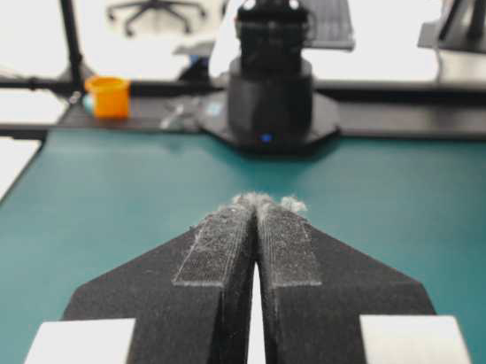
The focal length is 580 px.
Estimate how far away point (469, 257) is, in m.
0.614
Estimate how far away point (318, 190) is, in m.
0.719
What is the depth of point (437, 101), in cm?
96.6
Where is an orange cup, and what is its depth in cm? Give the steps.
Location: (111, 91)
Edges: (93, 97), (128, 97)
Span in pixels = 128 - 93 = 35 px
Physical span: about 5.1 cm
Distance = focal length * physical span / span in pixels = 580 * 5.1 / 35 = 84.5 cm
